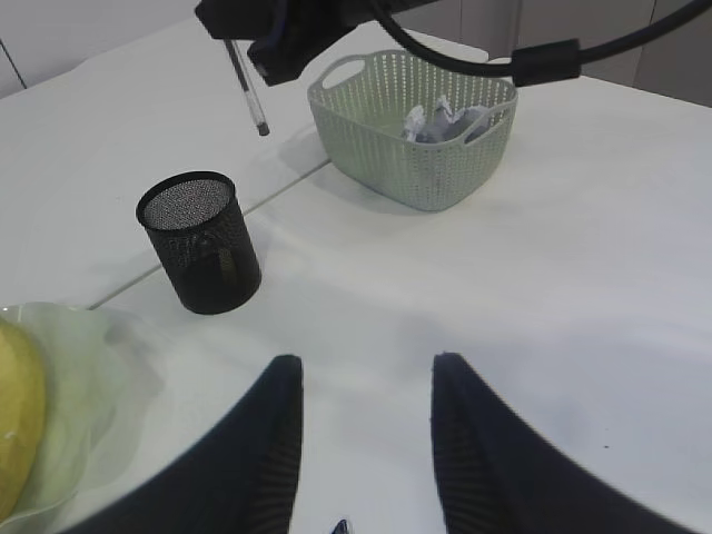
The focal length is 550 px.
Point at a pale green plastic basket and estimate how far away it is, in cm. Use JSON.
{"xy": [402, 82], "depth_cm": 67.8}
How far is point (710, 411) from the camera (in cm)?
38.2
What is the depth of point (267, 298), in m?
0.512
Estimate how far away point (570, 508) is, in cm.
6.5
